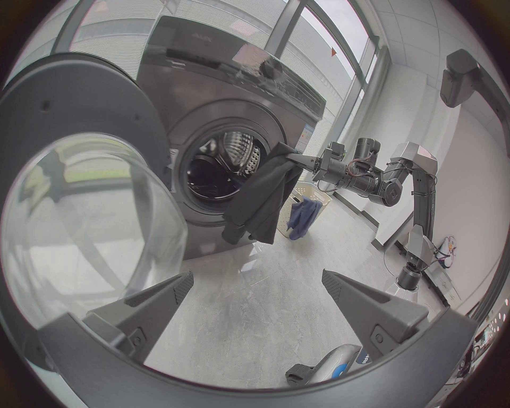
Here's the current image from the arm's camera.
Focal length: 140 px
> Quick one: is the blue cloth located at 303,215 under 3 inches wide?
no
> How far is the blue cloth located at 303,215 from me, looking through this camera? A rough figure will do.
about 82 centimeters
